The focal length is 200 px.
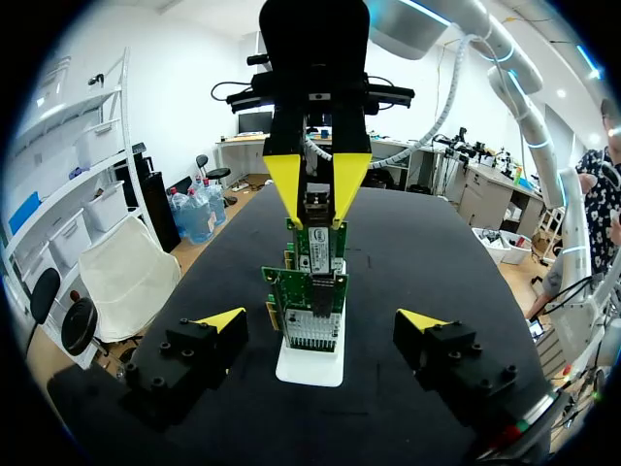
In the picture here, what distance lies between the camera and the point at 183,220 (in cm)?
157.3

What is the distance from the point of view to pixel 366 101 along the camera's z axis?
0.419 ft

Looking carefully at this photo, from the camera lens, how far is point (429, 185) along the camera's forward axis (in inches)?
97.39

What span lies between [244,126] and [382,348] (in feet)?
11.563

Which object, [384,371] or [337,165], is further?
[384,371]

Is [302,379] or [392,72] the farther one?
[392,72]

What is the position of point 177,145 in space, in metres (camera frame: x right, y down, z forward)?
(-1.629, -1.052, 1.731)

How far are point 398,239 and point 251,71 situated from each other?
3.507 meters

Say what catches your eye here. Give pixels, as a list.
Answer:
- optical module (316, 203)

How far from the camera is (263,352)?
0.227 meters

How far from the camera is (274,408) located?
166 mm

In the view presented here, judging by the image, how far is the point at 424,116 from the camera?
2.258 m

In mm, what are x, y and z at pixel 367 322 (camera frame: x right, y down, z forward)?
(68, 123, 271)

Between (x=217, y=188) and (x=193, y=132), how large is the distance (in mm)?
1012

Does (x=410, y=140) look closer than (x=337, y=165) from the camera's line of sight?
No

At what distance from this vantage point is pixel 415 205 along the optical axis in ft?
2.007

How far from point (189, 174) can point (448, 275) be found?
8.767 ft

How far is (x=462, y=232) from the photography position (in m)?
0.480
